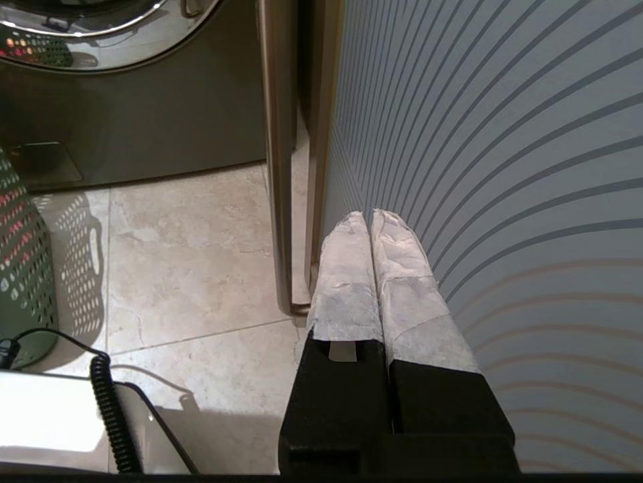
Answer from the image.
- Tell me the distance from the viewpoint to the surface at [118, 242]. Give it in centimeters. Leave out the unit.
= 86.7
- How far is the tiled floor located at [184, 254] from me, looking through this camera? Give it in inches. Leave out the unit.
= 33.9
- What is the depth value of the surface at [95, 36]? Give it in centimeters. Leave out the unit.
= 66.3
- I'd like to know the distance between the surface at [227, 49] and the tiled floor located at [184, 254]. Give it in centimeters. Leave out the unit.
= 38.7
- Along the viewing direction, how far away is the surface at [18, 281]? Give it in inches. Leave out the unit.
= 25.3
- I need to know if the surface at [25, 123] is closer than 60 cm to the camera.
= no
